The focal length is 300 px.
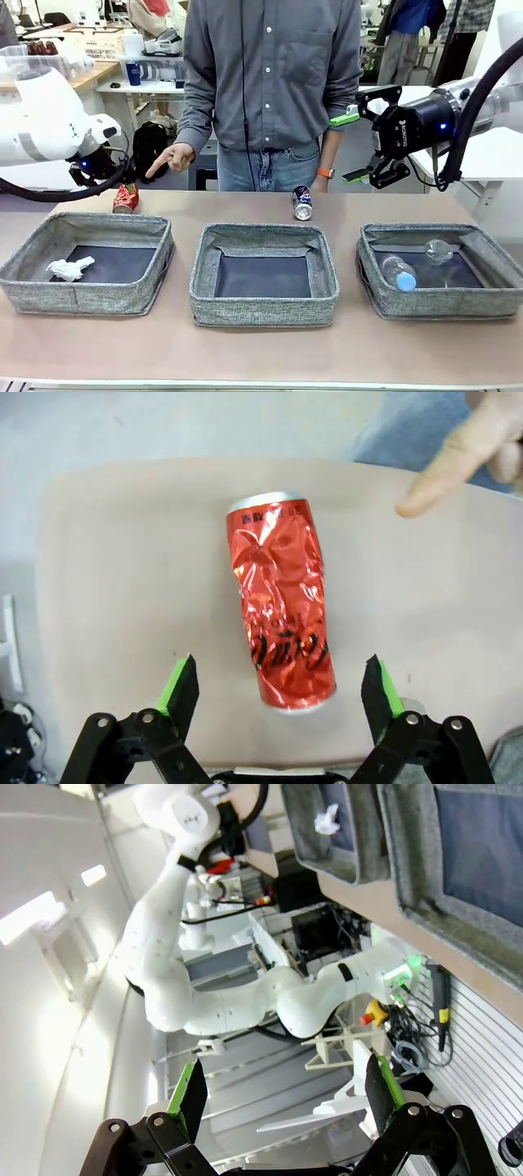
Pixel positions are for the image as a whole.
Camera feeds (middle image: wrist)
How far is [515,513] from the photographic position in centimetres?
21.5

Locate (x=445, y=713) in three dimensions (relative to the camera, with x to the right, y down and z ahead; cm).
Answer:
(17.3, 11.5, 23.0)

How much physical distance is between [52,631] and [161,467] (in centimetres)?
16.5

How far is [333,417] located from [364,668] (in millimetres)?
1173

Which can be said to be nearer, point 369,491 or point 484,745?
point 369,491

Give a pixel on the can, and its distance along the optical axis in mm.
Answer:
(282, 613), 169 mm

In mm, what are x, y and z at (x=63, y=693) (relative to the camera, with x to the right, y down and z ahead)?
(-181, 91, 214)

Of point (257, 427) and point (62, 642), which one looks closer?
point (62, 642)

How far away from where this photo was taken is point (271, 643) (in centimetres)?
16.7

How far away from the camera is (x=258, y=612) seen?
16.9cm

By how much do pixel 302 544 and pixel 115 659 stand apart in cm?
16.9

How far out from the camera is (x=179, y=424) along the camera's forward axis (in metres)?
1.05

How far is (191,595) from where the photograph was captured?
211 mm

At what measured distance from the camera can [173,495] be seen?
0.20 metres

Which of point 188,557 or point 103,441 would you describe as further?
point 103,441

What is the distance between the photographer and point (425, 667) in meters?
0.22

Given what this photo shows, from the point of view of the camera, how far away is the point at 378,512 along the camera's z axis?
21.1cm

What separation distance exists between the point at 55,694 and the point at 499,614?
425mm
